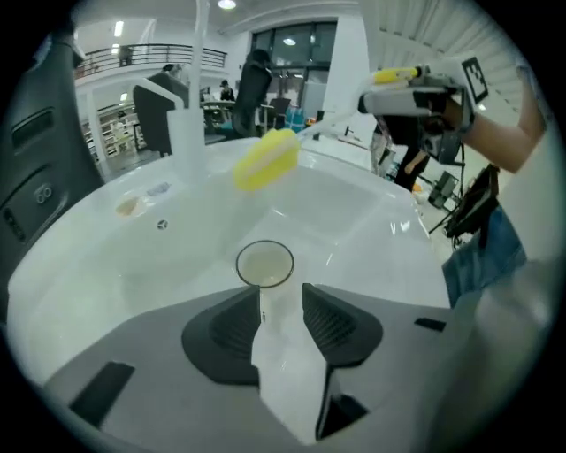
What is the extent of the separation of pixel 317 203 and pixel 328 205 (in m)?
0.029

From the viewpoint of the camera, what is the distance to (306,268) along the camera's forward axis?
0.897ft

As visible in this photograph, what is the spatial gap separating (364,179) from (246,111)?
3.821 feet

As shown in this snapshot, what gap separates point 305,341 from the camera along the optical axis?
18.0 cm

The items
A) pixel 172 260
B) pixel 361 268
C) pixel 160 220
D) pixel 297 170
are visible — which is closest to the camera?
pixel 160 220

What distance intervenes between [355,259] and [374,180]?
0.603 ft

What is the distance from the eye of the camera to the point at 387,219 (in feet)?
0.688

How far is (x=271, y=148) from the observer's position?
145 millimetres

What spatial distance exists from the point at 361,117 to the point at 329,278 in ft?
15.927

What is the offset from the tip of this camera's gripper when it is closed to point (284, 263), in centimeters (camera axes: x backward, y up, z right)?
(-17.0, -3.4, 0.0)

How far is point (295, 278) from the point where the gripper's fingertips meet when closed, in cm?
16.2

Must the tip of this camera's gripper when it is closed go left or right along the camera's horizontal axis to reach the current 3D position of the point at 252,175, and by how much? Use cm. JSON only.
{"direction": "left", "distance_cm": 4.6}

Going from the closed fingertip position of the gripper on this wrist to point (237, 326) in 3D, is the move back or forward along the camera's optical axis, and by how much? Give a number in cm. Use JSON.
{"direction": "back", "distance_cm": 3.3}

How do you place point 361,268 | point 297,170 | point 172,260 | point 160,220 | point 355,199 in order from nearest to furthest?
point 160,220
point 172,260
point 361,268
point 355,199
point 297,170

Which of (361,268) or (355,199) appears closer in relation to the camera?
(361,268)

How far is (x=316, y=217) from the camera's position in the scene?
0.326m

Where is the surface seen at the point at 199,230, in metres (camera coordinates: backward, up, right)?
(-0.221, -0.014, -0.149)

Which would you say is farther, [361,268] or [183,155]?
[361,268]

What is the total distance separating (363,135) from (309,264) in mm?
4663

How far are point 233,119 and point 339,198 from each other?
42.84 inches

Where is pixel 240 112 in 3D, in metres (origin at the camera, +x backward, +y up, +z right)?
(-0.886, 0.903, -0.327)

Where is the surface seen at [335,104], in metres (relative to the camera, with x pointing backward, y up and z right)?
(-3.174, 3.685, 1.710)

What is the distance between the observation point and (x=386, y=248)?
0.186 m

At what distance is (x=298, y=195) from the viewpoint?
0.330m

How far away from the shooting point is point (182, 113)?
0.419ft

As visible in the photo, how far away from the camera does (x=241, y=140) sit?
340 mm

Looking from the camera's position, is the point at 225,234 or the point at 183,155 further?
the point at 225,234
